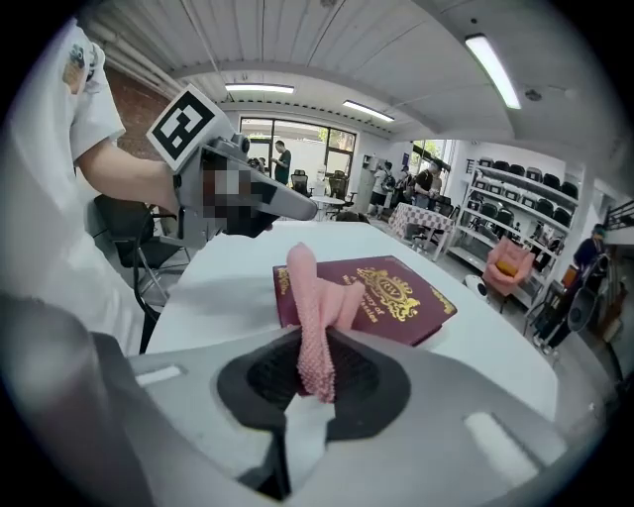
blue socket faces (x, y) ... not in frame
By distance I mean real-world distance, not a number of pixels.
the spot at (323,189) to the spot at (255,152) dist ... 7.8 feet
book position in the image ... (396,297)
